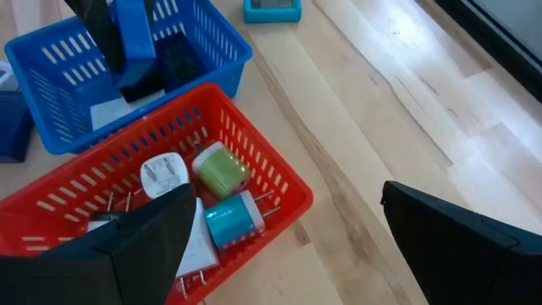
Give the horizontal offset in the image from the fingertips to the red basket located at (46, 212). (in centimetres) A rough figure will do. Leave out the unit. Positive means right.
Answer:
-15
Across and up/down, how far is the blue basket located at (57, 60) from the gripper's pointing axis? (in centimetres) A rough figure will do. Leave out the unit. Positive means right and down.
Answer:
-19, -5
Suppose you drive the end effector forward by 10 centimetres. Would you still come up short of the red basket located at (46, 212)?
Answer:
no
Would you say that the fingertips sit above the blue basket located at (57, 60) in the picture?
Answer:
no
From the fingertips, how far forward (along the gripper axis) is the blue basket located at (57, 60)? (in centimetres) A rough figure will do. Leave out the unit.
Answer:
14
